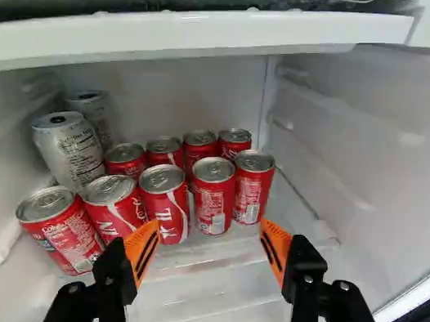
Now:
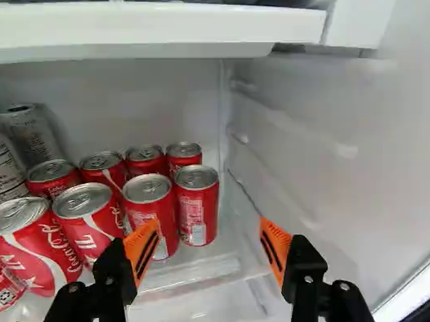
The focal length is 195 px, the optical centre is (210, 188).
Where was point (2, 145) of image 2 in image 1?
[89, 130]
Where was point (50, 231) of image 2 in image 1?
[137, 204]
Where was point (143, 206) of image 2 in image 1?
[212, 185]
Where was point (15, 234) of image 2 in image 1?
[115, 204]
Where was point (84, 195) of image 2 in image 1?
[162, 175]
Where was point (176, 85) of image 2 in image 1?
[224, 72]
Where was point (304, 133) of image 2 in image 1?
[364, 121]
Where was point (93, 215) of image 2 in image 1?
[174, 191]
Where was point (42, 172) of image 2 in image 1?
[116, 154]
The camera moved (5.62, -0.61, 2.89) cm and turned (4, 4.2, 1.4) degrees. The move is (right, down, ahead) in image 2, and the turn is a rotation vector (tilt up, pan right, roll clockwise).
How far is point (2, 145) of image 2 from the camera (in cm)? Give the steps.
Same point in image 1: (89, 130)
Lens distortion: too large to triangulate
Estimated depth ≈ 20.8 cm
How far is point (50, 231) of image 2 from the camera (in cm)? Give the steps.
Same point in image 1: (137, 204)
Lens distortion: small
With the camera's turn undone = (137, 204) rotated by (-4, -4.2, -1.4) degrees = (120, 221)
Disparity in x = 120 − 50 = 70 px
Pixels from centre = 120 − 210 = -90 px
Depth = (focal length × move right − pixels from centre × move ahead) / disparity = (195 × 5.62 − (-90) × 2.89) / 70 = (1095.9 − (-260.1)) / 70 = 1356 / 70 = 19.4 cm
